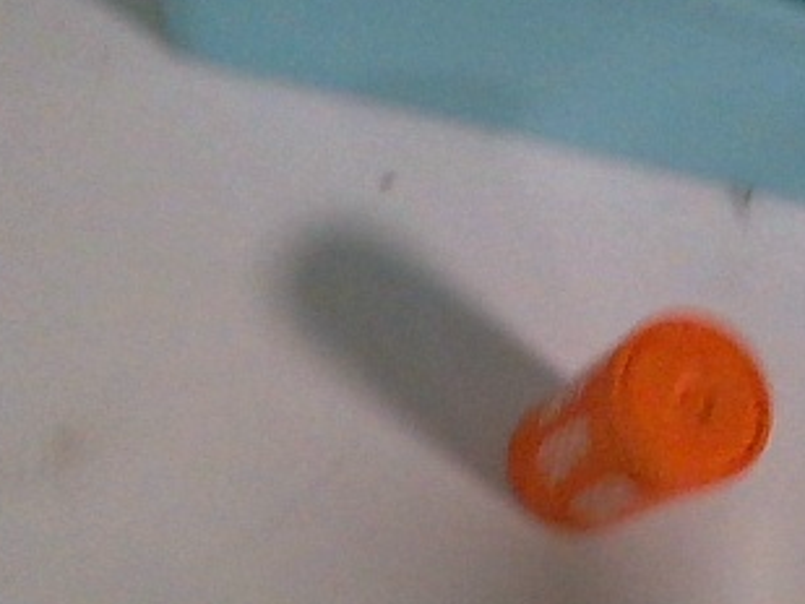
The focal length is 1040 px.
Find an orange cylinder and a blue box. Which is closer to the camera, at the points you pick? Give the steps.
Orange cylinder: pixel (647, 423), depth ≈ 24.9 cm
Blue box: pixel (660, 50), depth ≈ 29.3 cm
Comparison: 24.9 < 29.3
Answer: orange cylinder
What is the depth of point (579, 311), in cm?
34.8
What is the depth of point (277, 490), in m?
0.302
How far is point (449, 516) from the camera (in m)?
0.318
